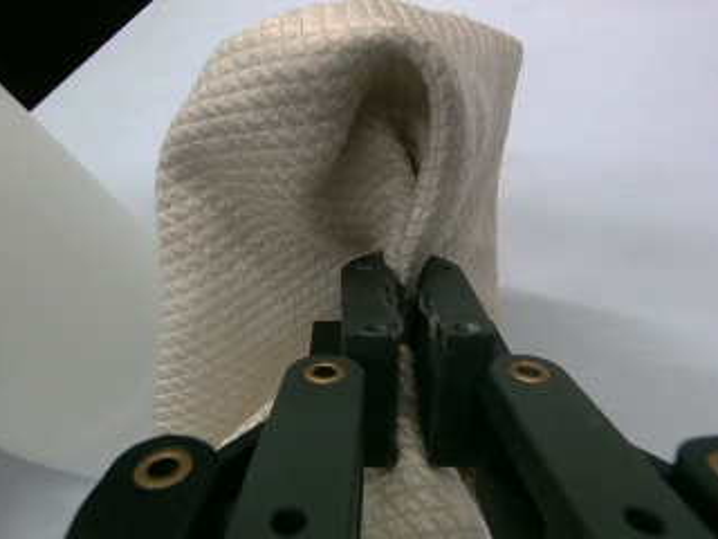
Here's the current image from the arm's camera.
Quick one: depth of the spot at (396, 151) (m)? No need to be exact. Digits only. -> 0.08
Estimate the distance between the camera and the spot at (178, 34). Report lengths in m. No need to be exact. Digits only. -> 0.43
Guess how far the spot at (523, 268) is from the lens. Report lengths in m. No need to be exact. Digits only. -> 0.17
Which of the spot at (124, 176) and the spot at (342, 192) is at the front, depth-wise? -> spot at (342, 192)
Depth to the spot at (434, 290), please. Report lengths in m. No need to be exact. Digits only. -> 0.09
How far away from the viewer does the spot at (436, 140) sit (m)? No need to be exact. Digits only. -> 0.08
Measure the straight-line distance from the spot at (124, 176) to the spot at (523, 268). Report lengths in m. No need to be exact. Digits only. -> 0.26
